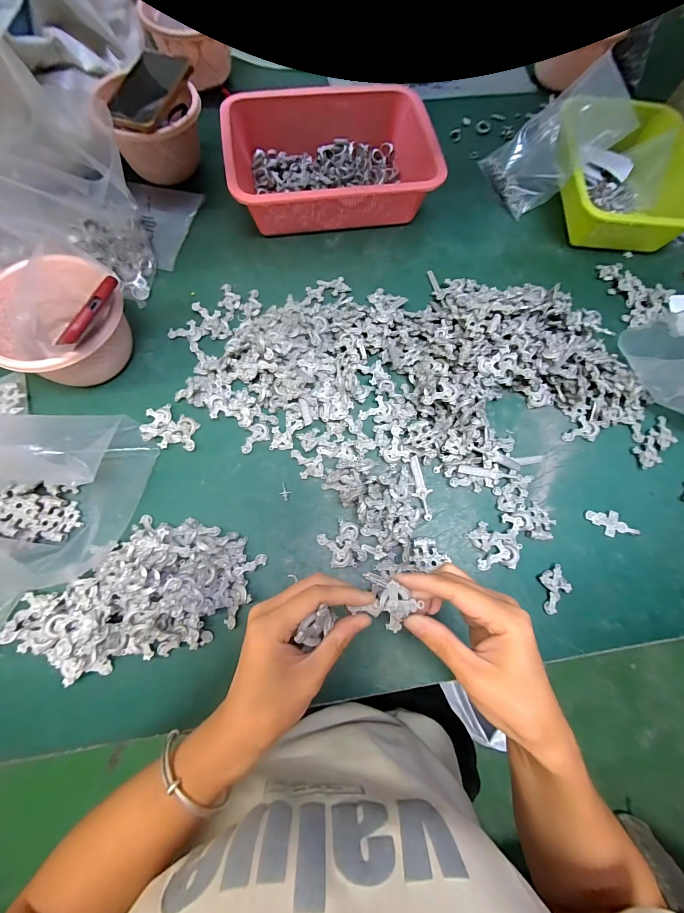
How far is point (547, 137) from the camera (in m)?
0.476
